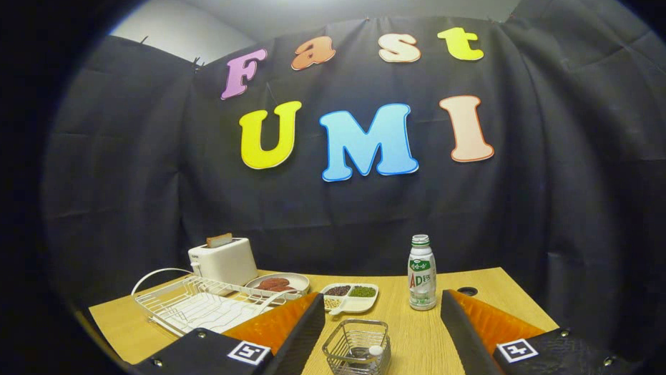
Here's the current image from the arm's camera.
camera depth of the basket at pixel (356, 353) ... 11 inches.
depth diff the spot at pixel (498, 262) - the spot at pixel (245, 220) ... -11 inches.
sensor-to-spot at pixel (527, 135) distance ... 24 inches.
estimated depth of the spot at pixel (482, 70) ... 27 inches.
